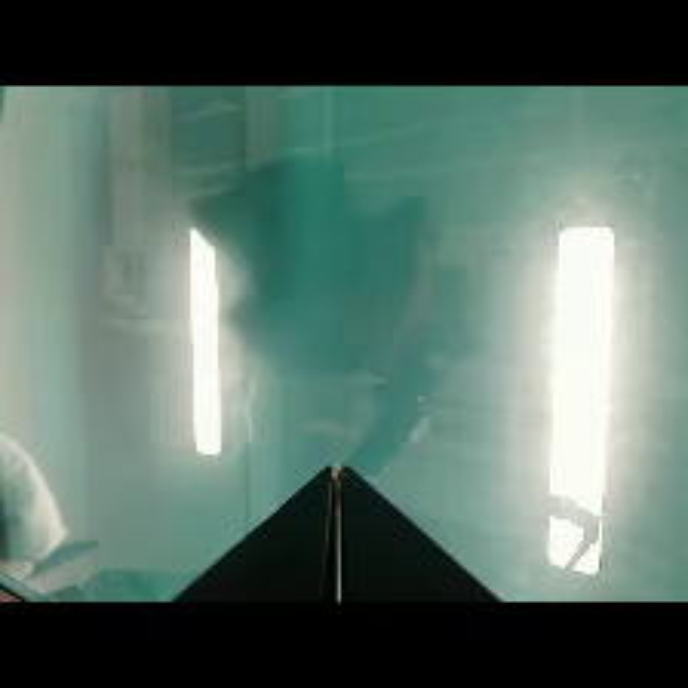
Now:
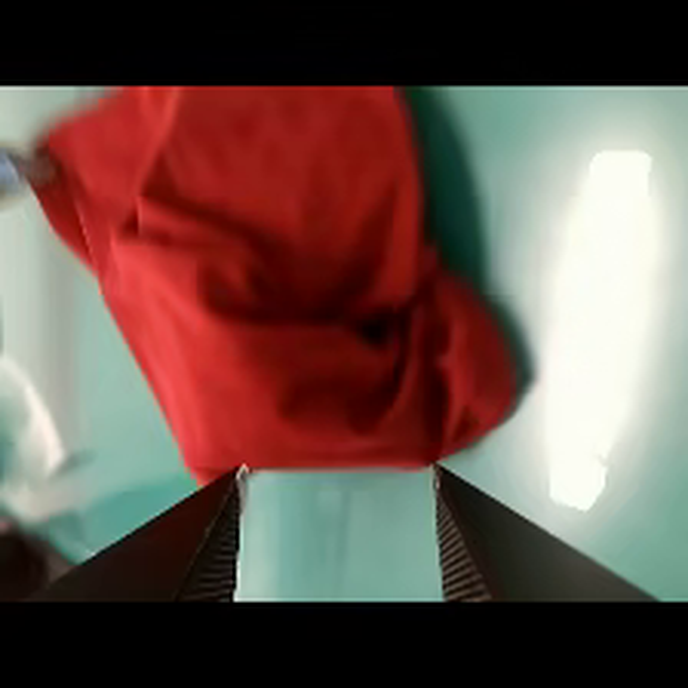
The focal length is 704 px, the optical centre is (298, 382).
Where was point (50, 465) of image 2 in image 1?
[53, 545]
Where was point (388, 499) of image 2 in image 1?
hidden
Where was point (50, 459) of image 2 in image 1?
[53, 539]
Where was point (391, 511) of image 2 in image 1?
hidden
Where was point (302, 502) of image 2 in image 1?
hidden
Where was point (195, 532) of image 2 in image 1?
on the gripper
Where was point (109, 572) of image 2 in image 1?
on the gripper
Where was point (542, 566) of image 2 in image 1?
on the gripper
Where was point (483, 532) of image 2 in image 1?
on the gripper
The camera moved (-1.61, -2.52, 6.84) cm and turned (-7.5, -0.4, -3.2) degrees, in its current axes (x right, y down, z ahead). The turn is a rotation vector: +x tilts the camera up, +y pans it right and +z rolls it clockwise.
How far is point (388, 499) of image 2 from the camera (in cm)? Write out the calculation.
In image 1: hidden, so can't triangulate
Estimated depth ≈ 38.0 cm
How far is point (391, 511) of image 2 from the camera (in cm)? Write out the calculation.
In image 1: hidden, so can't triangulate
Estimated depth ≈ 38.0 cm
